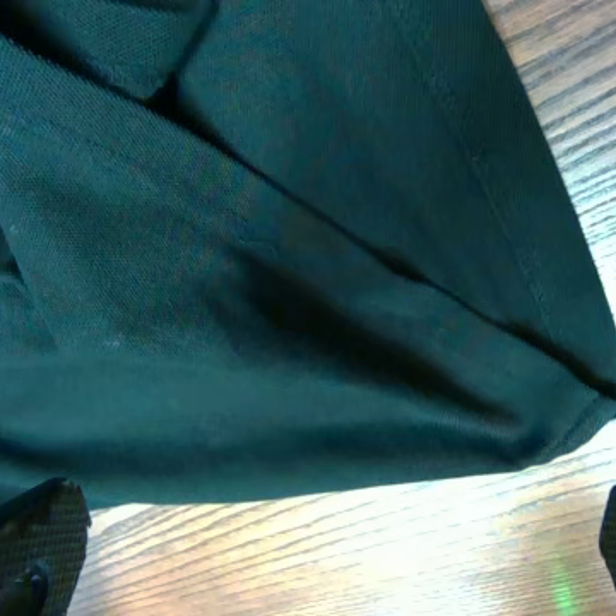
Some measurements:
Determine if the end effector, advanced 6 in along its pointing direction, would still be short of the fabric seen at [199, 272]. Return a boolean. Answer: False
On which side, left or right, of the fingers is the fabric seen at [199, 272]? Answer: Left
